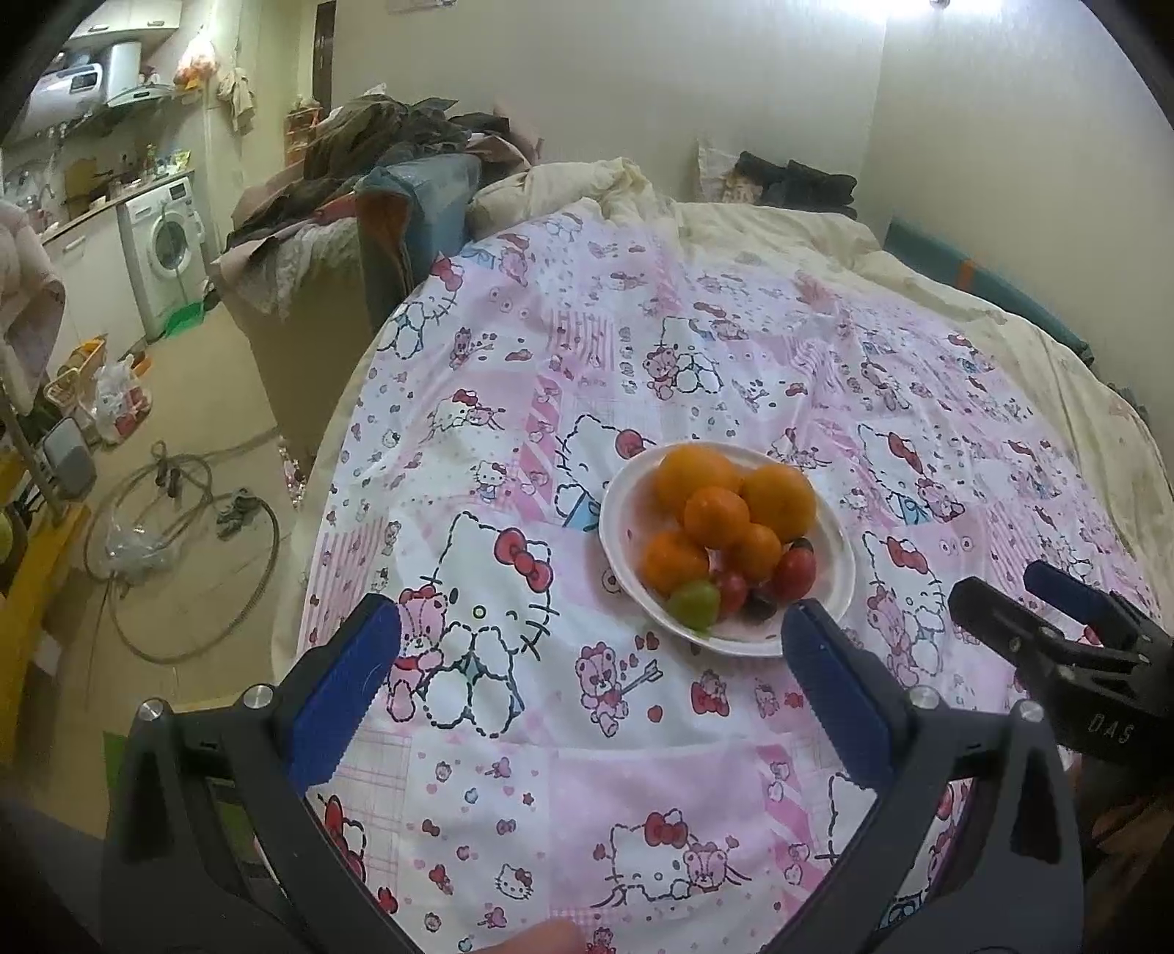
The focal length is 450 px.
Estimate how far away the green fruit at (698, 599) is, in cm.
27.0
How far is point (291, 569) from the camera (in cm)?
32.0
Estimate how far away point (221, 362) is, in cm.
128.3
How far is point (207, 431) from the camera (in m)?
1.020
